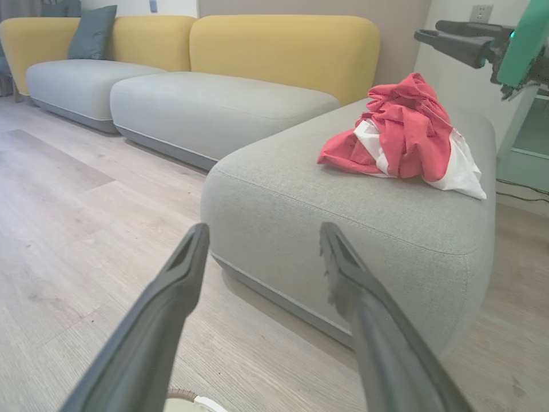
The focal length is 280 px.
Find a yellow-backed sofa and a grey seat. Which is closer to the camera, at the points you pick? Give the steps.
Yellow-backed sofa: pixel (280, 52), depth ≈ 147.6 cm
Grey seat: pixel (308, 206), depth ≈ 50.7 cm
Compare the depths: 50.7 < 147.6
Answer: grey seat
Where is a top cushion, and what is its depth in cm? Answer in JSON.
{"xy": [282, 171], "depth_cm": 57.2}
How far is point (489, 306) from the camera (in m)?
0.739
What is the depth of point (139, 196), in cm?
114.9
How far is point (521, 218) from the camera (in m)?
1.148
